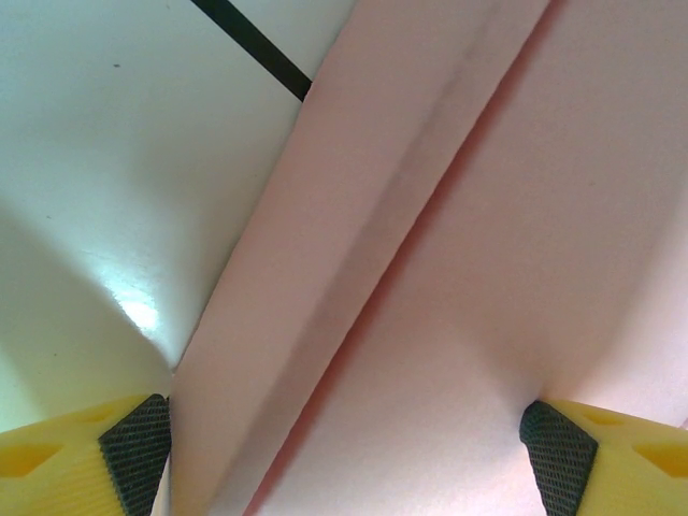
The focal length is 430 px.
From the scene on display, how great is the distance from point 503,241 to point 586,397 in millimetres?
54

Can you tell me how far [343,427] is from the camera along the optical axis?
71 millimetres

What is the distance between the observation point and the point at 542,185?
0.224 feet

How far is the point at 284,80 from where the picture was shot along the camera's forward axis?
0.075 metres

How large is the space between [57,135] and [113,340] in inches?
1.62

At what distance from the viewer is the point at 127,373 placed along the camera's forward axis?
0.298ft

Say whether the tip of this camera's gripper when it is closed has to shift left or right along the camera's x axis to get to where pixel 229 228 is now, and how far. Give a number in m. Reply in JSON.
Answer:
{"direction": "left", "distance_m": 0.024}

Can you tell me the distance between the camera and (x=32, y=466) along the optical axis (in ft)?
0.227

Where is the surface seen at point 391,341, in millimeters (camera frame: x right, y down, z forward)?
(8, 13, 68)

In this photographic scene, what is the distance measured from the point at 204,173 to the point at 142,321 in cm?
3.4

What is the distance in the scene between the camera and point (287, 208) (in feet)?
0.235

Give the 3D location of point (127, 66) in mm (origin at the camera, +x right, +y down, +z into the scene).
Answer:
(-33, -30, 65)

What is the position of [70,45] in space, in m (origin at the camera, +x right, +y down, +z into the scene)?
(-0.039, -0.031, 0.061)

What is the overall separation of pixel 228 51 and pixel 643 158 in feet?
0.243

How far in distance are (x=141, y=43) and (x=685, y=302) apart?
120 mm

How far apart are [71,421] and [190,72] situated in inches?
2.59

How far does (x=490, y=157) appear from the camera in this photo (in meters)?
0.062

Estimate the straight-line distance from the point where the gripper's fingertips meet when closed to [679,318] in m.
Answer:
0.079

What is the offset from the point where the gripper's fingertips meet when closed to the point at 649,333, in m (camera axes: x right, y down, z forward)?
(0.069, -0.017, 0.002)

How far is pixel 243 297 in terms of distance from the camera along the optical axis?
2.93 inches

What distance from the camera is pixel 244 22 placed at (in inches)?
2.70
